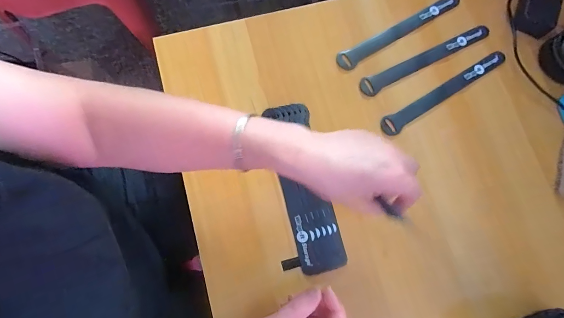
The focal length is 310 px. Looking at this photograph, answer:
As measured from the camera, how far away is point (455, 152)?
41.7 cm

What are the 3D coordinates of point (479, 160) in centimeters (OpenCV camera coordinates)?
(26.7, 0.2, 41.9)

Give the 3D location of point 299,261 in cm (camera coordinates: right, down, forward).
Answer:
(2.0, 11.7, 35.2)

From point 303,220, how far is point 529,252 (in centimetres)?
29.5

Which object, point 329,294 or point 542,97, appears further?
point 542,97

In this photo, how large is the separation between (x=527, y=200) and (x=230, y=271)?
0.393 metres

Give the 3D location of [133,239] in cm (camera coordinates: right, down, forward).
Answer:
(-18.9, 10.2, 39.5)

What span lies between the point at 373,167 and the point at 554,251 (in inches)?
12.47

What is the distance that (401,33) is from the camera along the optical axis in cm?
42.9

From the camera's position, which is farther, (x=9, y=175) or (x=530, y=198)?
(x=530, y=198)

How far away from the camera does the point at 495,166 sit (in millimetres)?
417

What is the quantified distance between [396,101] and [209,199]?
0.269 m

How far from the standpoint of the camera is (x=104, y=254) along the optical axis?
22.9cm

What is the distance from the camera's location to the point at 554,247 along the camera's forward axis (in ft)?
1.283

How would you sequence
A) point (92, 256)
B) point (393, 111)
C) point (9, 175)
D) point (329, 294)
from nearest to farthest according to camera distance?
point (9, 175), point (92, 256), point (329, 294), point (393, 111)

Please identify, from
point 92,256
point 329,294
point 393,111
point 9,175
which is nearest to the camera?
point 9,175

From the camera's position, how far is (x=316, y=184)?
267mm

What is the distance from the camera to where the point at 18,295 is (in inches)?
7.37

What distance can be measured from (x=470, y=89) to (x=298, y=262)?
0.322 metres

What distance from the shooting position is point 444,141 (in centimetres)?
41.5

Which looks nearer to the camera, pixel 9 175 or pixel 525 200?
pixel 9 175

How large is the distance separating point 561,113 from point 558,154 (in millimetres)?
58

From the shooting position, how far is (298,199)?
0.359 meters
